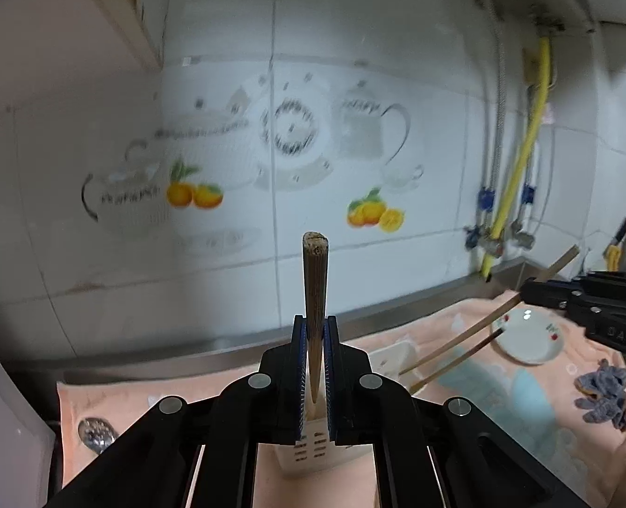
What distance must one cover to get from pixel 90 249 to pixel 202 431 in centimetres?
31.2

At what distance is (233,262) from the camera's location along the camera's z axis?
1.135ft

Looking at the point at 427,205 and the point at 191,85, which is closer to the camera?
the point at 191,85

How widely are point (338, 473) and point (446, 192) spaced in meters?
0.452

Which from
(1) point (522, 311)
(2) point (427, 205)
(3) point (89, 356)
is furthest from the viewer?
(1) point (522, 311)

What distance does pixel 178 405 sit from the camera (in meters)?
0.065

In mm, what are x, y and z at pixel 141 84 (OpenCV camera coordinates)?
(-182, -179, 225)

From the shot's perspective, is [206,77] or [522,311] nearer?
[206,77]

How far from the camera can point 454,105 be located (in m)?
0.377

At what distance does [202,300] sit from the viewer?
0.349m

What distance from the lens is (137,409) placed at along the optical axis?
317 millimetres

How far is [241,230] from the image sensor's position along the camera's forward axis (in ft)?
1.099

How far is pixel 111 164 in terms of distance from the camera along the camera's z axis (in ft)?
0.804

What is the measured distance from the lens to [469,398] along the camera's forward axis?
386mm

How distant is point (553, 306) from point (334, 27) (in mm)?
369

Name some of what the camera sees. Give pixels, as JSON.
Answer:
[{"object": "chopstick", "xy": [315, 296]}]

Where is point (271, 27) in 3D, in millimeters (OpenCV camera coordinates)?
(-48, -256, 250)

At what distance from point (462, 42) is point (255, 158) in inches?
15.82
